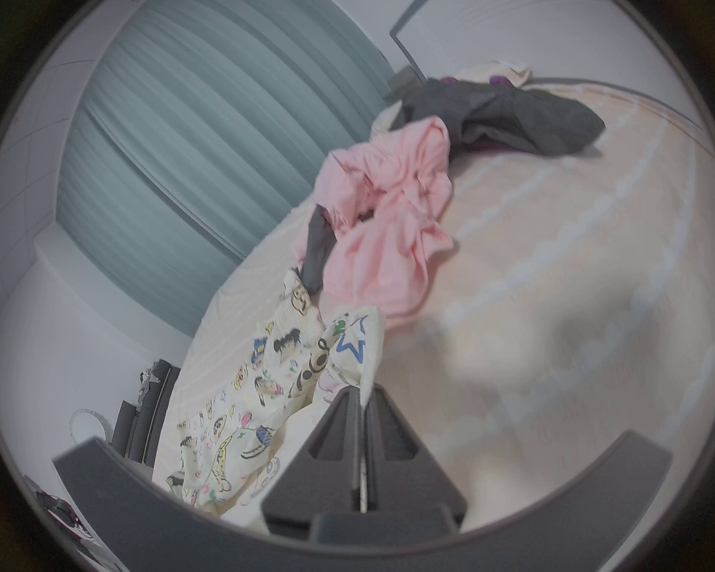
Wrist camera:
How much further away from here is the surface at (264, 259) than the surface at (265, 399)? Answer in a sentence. The depth gap between the surface at (265, 399) and the farther surface at (264, 259) is 503mm.
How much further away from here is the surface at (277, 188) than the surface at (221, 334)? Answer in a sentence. The depth gap between the surface at (221, 334) and the farther surface at (277, 188) is 662mm.
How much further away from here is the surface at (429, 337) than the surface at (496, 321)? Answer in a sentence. The depth gap between the surface at (496, 321) and the farther surface at (429, 337) is 26mm.
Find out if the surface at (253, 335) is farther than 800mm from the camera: No
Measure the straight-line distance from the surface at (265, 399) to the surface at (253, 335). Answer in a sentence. The estimated distance from the surface at (253, 335) to the surface at (265, 399) is 181mm.
